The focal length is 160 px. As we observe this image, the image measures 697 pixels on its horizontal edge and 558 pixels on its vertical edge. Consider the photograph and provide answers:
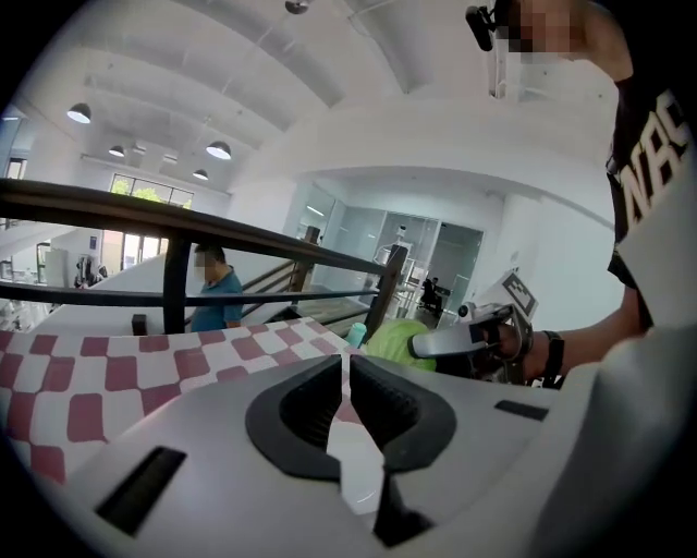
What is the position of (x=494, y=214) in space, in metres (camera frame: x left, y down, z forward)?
(-2.710, -1.151, 2.310)

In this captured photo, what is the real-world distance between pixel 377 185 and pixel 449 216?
1.77 m

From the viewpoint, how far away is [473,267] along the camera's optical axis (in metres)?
2.75

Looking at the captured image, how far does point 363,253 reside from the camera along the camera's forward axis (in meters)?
3.94

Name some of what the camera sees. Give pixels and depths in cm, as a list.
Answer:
- leaf (393,336): 15.2 cm

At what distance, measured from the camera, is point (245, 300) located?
0.48 m

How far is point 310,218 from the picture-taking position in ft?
11.79

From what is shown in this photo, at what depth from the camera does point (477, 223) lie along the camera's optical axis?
253.2 centimetres

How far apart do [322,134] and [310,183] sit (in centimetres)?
105.3

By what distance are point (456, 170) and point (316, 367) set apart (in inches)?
74.98

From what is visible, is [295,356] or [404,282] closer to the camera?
[295,356]

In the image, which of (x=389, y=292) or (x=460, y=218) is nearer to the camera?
(x=389, y=292)

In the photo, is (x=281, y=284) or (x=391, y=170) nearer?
(x=391, y=170)

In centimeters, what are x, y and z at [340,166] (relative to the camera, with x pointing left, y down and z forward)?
(9.9, -157.7, 208.5)

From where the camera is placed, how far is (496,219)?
2.31 meters

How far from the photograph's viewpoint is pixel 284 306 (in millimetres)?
2310

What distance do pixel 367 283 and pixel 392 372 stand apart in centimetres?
357.2

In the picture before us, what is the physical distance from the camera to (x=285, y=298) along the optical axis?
2.046ft
